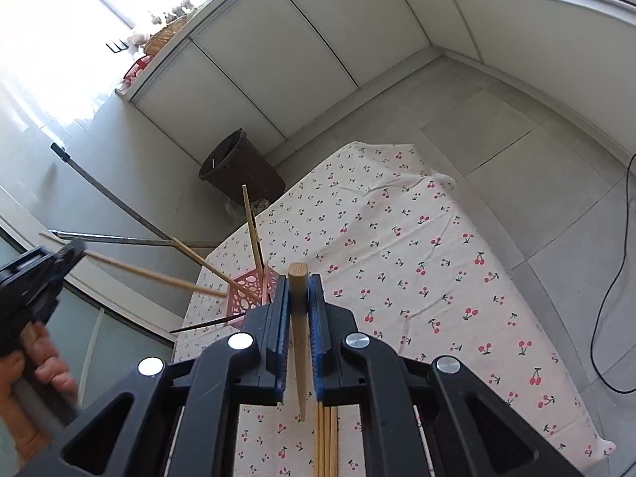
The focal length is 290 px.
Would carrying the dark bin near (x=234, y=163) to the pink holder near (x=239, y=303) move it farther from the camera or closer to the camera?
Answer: closer
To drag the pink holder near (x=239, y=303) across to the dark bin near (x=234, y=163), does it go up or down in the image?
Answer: up
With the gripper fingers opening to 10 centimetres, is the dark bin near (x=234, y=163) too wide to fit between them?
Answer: yes
